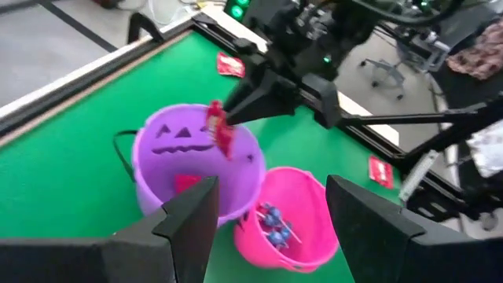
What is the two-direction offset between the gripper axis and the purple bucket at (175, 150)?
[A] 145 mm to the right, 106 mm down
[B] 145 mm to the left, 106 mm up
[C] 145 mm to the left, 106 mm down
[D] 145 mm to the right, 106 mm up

[C]

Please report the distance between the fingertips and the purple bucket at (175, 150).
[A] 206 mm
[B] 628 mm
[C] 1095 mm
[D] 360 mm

[D]

